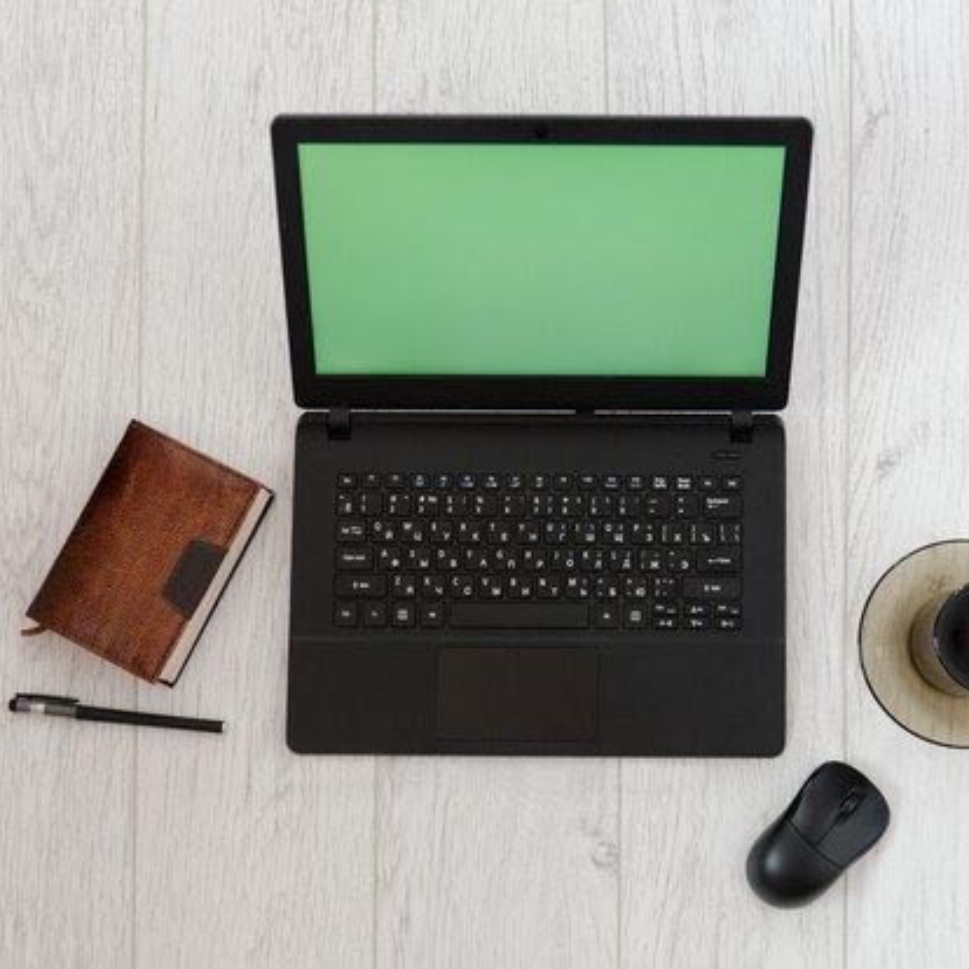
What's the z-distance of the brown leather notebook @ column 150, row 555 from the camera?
4.4 ft or so.
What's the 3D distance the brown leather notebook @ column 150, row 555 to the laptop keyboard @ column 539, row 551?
About 0.9 ft.
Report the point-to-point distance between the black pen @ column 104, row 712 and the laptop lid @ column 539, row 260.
It comes to 1.4 ft.
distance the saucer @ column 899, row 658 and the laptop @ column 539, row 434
About 0.9 ft apart.
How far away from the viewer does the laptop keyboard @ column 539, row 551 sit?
It's 4.4 ft away.
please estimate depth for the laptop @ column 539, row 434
The camera is 4.4 ft from the laptop @ column 539, row 434.
